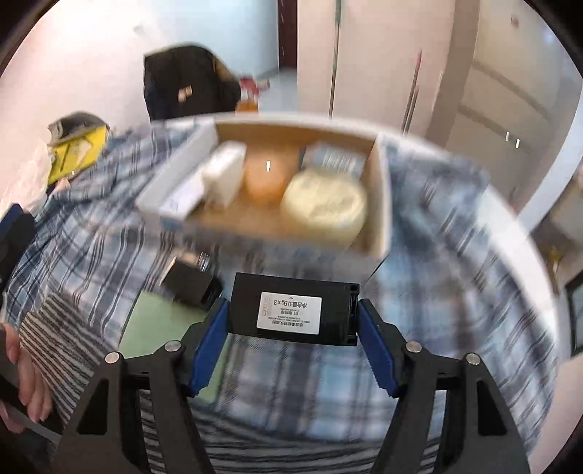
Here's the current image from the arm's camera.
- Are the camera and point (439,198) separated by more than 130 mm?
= Yep
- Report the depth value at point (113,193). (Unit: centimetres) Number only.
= 26.8
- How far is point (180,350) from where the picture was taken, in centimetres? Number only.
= 6.9
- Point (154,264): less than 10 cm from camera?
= Nope
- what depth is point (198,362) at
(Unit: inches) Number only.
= 2.7
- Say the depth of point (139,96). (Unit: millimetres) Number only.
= 1251
